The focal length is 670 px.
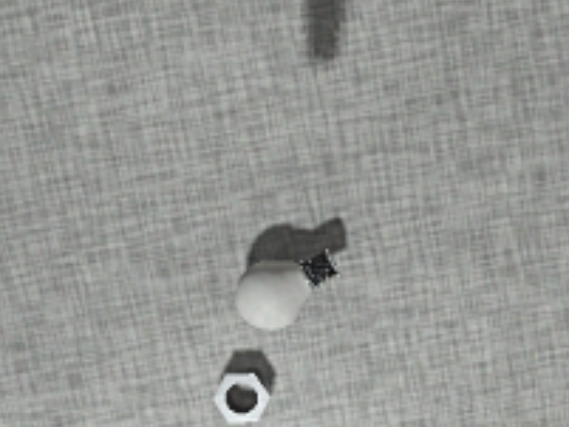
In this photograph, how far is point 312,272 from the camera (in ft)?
0.817

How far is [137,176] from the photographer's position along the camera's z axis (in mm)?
274

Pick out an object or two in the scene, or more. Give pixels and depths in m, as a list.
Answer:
- nut [230, 405]: 0.263 m
- bulb [281, 289]: 0.243 m

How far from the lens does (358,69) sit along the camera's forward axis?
264 millimetres

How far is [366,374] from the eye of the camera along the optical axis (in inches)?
10.39

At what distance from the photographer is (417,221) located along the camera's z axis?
0.262 m

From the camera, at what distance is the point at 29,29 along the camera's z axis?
0.912 ft

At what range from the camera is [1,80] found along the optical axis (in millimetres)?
279
